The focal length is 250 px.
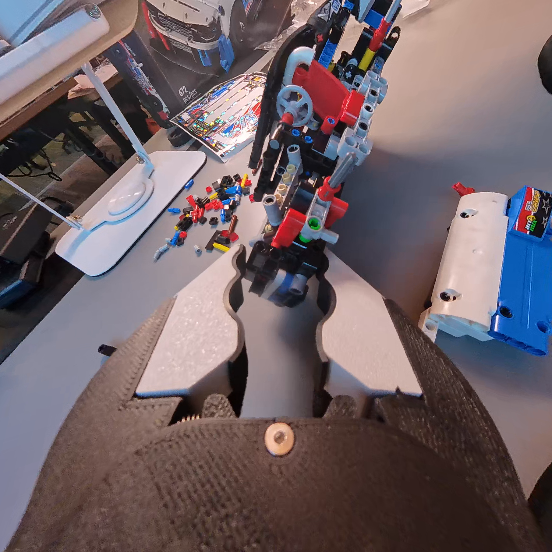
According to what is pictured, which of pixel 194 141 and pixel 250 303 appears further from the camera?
pixel 194 141

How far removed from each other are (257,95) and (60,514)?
45.1 cm

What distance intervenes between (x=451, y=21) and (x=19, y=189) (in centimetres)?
56.9

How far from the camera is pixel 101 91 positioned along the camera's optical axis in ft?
0.962

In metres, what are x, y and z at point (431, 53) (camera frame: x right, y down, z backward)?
(0.192, -0.274, -0.293)

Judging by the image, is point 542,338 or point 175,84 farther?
point 175,84

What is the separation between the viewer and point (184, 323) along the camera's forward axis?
0.083 meters

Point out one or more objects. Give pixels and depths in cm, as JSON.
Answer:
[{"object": "half-built lego car chassis", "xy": [308, 156], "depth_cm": 13.5}]

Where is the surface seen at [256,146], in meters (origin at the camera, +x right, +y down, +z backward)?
(-0.012, -0.083, -0.156)

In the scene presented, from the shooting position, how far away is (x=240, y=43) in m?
0.467

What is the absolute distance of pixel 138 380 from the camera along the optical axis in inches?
2.61

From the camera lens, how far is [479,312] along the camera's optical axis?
11.8 centimetres

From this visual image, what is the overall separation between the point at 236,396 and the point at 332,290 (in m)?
0.111

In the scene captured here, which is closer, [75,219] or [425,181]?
[425,181]

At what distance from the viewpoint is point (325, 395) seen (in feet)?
0.477

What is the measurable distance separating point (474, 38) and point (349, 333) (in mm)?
412

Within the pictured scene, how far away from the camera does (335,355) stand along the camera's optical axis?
72mm

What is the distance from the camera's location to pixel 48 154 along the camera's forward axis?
130.00 inches
